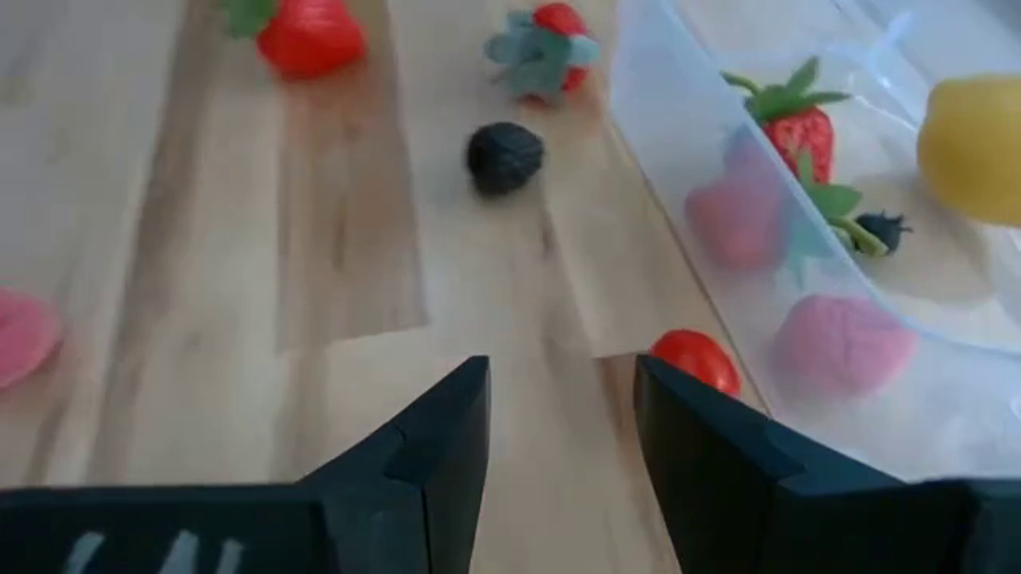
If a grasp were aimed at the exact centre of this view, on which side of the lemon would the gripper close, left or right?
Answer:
left
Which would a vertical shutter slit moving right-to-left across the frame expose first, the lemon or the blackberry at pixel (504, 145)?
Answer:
the lemon
